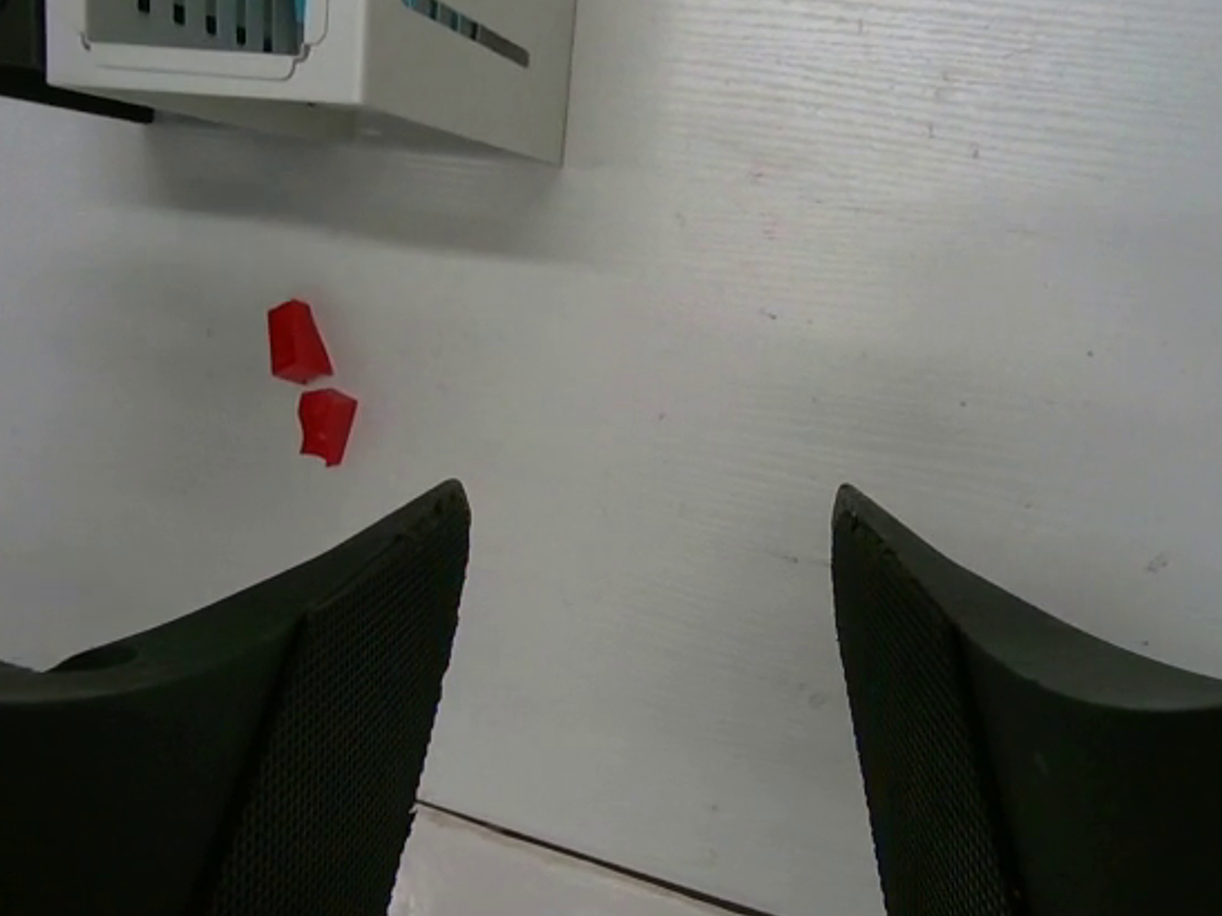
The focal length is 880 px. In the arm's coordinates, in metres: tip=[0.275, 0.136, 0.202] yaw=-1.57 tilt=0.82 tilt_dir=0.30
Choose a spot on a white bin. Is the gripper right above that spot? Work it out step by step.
White bin: at (432, 32)
Where the gripper would land: (820, 397)
Gap right in the picture ≈ -0.098 m
Gap up in the picture ≈ 0.111 m
Picture right, in the arm's axes = (cos(yaw), sin(yaw)) = (cos(-1.57), sin(-1.57)) = (0.001, -1.000)
Picture up, in the arm's axes = (-sin(yaw), cos(yaw)) = (1.000, 0.001)
Move = gap right · picture right + gap up · picture up = -0.098 · (0.001, -1.000) + 0.111 · (1.000, 0.001) = (0.111, 0.098) m
Target = tip + move = (0.275, 0.136) + (0.111, 0.098) = (0.386, 0.234) m
Distance to move = √(0.111² + 0.098²) = 0.148 m
Lined up (within 0.02 m)? 0.148 ≥ 0.02, so no
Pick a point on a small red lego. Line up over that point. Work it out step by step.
Small red lego: at (329, 412)
Where the gripper would land: (820, 397)
Gap right in the picture ≈ -0.209 m
Gap up in the picture ≈ -0.014 m
Picture right, in the arm's axes = (cos(yaw), sin(yaw)) = (cos(-1.57), sin(-1.57)) = (0.001, -1.000)
Picture up, in the arm's axes = (-sin(yaw), cos(yaw)) = (1.000, 0.001)
Move = gap right · picture right + gap up · picture up = -0.209 · (0.001, -1.000) + (-0.014) · (1.000, 0.001) = (-0.014, 0.209) m
Target = tip + move = (0.275, 0.136) + (-0.014, 0.209) = (0.261, 0.345) m
Distance to move = √((-0.014)² + 0.209²) = 0.209 m
Already lined up (within 0.02 m)? 0.209 ≥ 0.02, so no
